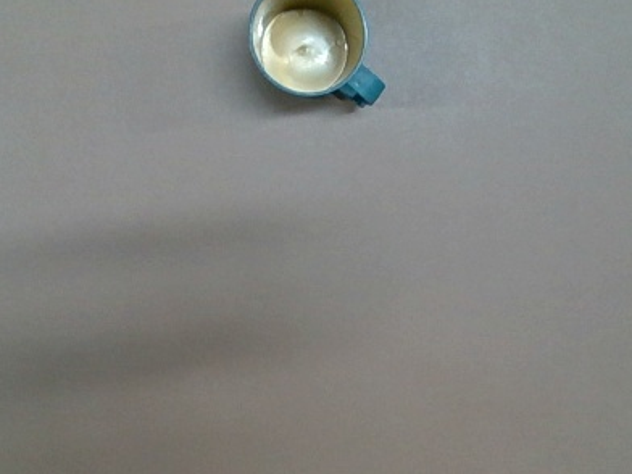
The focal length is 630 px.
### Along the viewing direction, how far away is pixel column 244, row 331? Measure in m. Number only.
0.564

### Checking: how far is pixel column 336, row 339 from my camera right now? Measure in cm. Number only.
56.8

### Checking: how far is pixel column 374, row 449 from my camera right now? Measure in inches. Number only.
23.1

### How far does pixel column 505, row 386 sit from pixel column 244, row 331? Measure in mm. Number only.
250

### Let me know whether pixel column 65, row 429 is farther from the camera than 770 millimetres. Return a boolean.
false

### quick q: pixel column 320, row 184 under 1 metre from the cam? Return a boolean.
true

